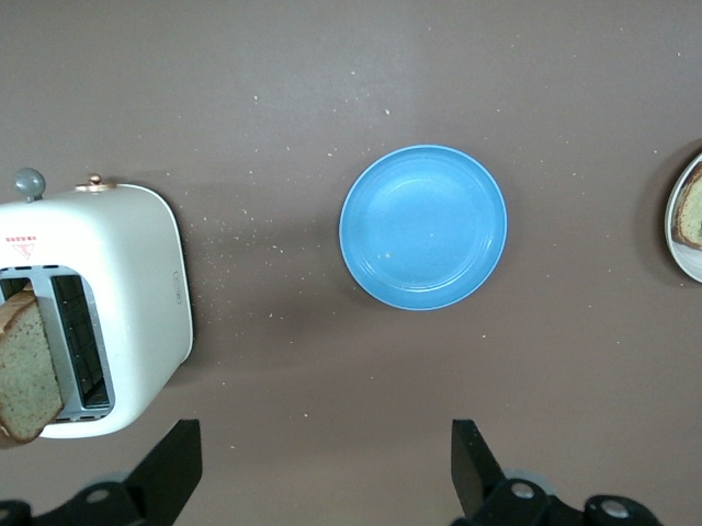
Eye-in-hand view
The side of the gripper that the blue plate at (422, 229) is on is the right.
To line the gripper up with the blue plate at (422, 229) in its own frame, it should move 9.2 cm right and 7.7 cm up.
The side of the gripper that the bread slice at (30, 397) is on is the left.
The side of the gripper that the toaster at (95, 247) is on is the left.
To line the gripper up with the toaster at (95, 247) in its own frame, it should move 20.5 cm left and 6.3 cm up.
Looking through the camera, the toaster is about 35.0 cm away.
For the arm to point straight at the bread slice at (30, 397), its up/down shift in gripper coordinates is 5.9 cm down.
